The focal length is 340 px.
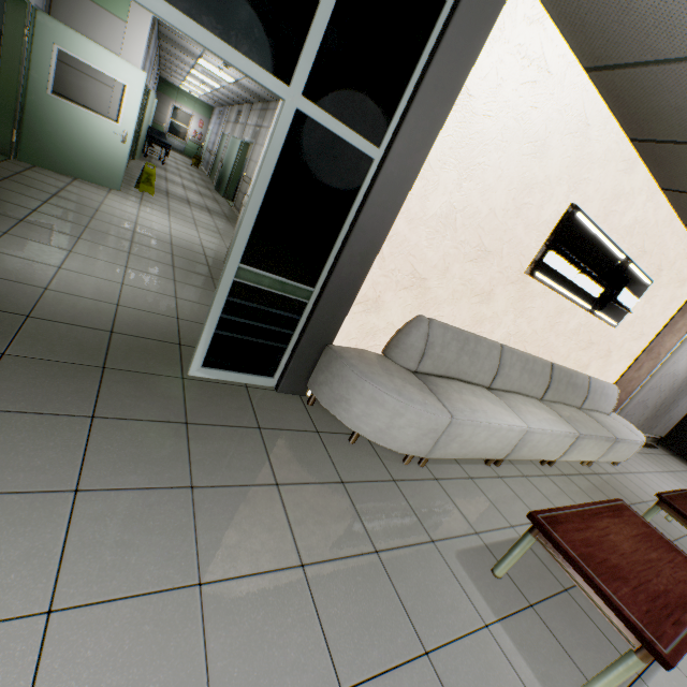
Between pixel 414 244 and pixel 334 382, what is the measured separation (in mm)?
1319

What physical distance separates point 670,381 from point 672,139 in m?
6.04

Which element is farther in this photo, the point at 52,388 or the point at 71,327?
the point at 71,327

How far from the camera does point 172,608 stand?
4.42 feet

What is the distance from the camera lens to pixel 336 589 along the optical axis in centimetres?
171

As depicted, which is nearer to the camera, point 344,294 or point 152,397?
point 152,397

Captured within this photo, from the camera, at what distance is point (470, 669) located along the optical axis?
5.48 feet

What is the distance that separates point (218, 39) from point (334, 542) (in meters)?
2.75

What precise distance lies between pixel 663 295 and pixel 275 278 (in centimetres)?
589

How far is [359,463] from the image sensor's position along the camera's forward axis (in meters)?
2.67

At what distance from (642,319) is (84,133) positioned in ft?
30.8

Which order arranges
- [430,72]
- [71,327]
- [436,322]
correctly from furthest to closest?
[436,322], [71,327], [430,72]

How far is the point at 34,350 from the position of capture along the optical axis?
7.14ft

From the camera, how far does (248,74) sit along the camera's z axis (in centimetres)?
188

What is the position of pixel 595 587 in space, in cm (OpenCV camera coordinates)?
(133, 129, 181)

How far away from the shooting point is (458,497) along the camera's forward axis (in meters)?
2.88

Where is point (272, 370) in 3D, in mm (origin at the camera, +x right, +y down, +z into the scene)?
(-624, 239, 3002)

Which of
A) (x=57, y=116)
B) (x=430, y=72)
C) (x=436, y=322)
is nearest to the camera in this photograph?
(x=430, y=72)

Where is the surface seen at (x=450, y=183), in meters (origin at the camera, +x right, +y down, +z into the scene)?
(0.83, -1.25, 2.68)

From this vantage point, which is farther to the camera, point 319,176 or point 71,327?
point 71,327

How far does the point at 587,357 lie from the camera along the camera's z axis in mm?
5164

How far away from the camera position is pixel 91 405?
2010mm

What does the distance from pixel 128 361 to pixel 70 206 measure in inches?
145
